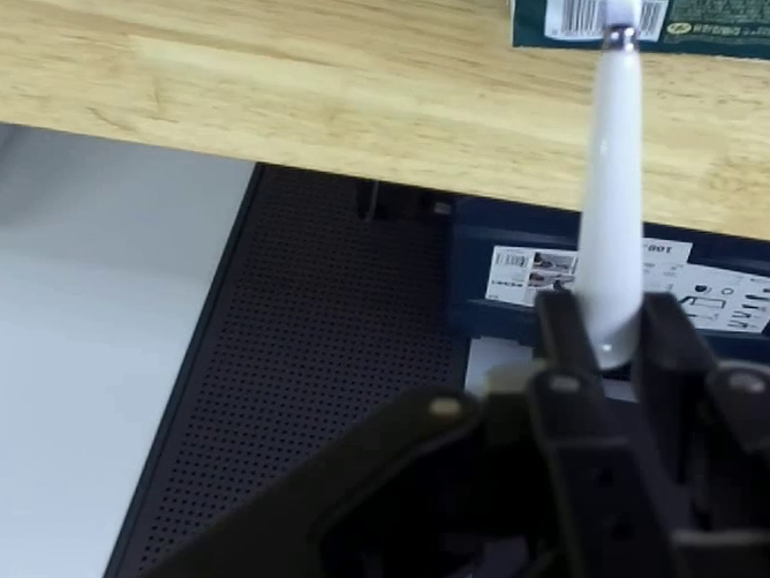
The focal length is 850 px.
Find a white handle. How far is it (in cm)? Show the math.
Location: (611, 250)
Opposite edges: (582, 207), (641, 207)
Span in pixels = 641 - 582 = 59 px
Actual span ≈ 1.1 cm
Depth = focal length * actual span / span in pixels = 850 * 1.1 / 59 = 15.8 cm
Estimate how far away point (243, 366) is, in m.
0.942
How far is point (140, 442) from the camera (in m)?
0.889
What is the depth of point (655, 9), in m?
0.285
